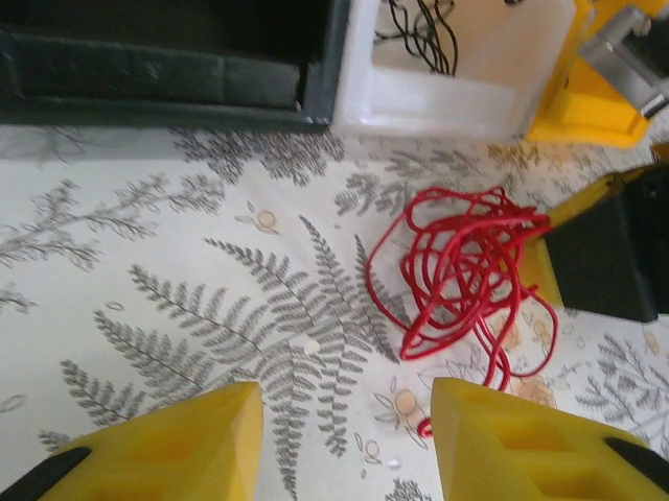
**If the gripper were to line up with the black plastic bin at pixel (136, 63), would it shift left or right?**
Left.

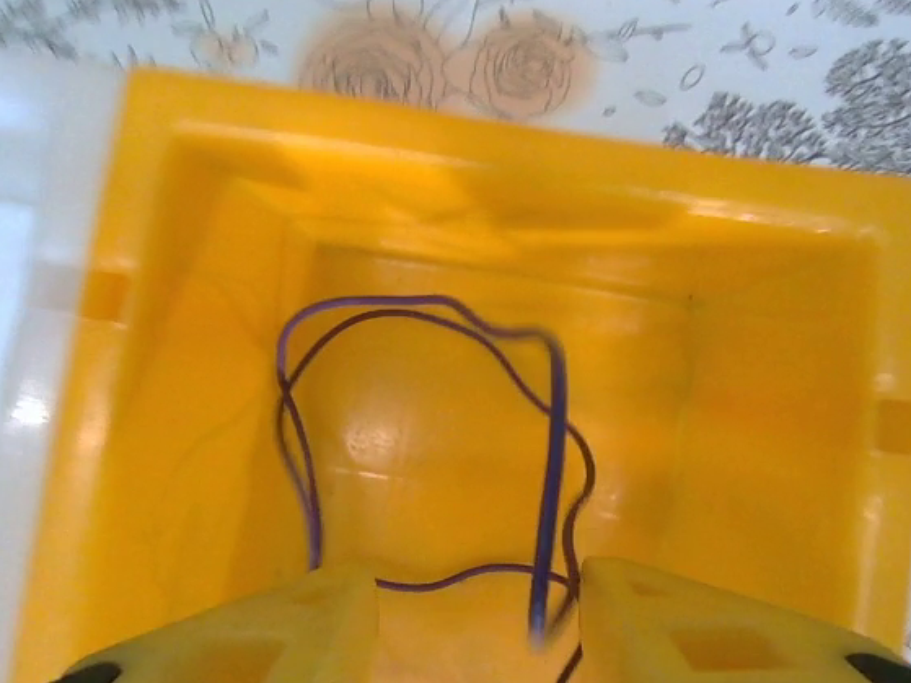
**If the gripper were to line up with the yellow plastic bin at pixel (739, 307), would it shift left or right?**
Right.

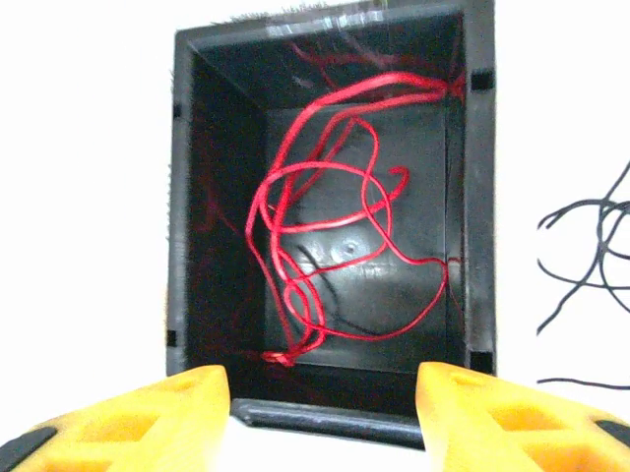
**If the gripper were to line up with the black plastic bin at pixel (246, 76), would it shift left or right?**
Left.

